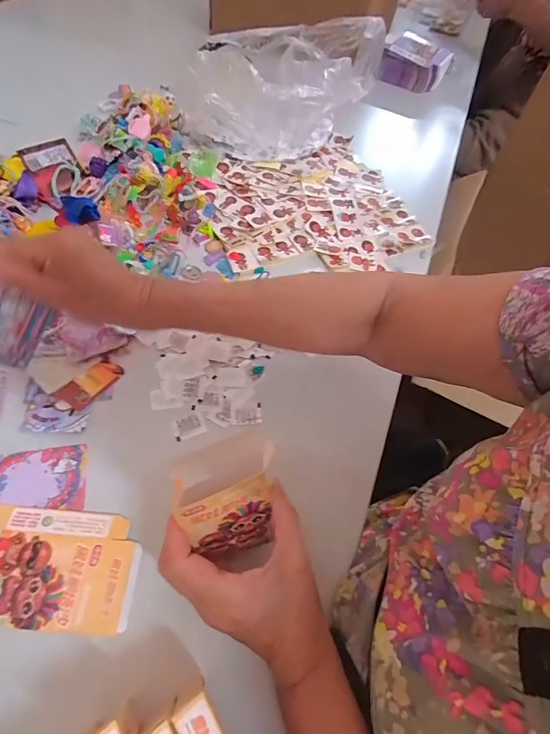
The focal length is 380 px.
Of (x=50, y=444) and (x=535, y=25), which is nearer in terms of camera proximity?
(x=50, y=444)

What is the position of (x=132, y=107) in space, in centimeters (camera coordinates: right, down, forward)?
(-23.4, -42.7, 59.9)

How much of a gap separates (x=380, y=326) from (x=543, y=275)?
115mm

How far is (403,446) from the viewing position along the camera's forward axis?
15.46 inches

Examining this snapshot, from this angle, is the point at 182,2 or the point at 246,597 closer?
the point at 246,597

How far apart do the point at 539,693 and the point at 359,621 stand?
0.442ft

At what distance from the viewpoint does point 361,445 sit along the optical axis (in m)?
0.39

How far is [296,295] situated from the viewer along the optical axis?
308 millimetres

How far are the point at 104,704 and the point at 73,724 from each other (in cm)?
2.2

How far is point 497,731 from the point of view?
0.569 feet

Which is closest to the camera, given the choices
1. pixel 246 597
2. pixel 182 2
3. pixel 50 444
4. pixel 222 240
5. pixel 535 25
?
pixel 246 597

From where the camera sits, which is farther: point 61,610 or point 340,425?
point 340,425

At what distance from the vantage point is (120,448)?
0.36 meters

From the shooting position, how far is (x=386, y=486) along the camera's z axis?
383 mm

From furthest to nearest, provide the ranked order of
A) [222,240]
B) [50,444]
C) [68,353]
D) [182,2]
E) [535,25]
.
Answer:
[182,2], [535,25], [222,240], [68,353], [50,444]

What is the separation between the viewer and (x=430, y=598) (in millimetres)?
250

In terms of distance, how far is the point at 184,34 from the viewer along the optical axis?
39.13 inches

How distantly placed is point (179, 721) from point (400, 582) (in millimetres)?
160

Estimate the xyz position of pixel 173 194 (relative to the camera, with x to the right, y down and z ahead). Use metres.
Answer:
(-0.149, -0.251, 0.536)

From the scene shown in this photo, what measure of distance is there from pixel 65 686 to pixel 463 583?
0.28m

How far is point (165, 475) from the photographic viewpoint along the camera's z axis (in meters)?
0.35

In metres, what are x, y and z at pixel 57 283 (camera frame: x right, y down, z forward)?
(-0.160, -0.062, 0.270)

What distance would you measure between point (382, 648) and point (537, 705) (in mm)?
102
